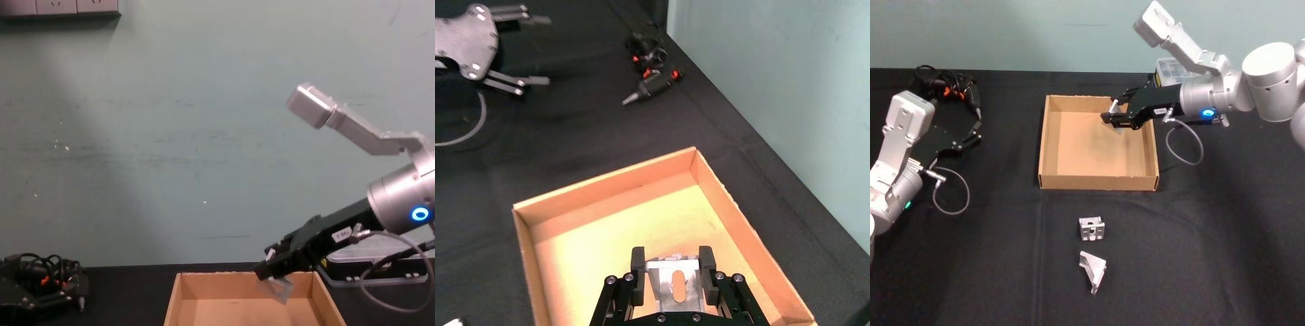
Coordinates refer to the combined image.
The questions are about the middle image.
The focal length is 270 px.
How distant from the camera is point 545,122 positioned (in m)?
0.360

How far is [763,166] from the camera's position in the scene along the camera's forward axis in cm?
35.5

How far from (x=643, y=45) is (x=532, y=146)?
0.234 m

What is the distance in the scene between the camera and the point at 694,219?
11.80 inches

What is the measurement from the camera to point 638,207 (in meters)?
0.301

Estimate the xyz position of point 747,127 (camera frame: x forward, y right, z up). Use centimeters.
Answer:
(39.4, 14.0, 5.2)

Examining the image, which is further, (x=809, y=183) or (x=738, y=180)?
(x=809, y=183)

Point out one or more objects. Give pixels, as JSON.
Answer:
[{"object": "silver angle iron", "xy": [671, 279]}]

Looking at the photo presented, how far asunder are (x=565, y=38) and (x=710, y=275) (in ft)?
1.579

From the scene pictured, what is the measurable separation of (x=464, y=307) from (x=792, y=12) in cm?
72.6

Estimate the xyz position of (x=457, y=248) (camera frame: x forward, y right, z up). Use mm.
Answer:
(255, -187, -82)

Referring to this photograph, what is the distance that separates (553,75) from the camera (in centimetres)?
41.6

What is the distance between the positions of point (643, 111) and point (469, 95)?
0.801 ft

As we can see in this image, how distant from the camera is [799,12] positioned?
552 millimetres

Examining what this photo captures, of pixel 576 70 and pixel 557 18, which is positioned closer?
pixel 576 70

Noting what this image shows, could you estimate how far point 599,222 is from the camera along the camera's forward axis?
0.939 feet

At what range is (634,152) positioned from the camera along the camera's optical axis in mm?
348

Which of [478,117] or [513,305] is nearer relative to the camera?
[513,305]
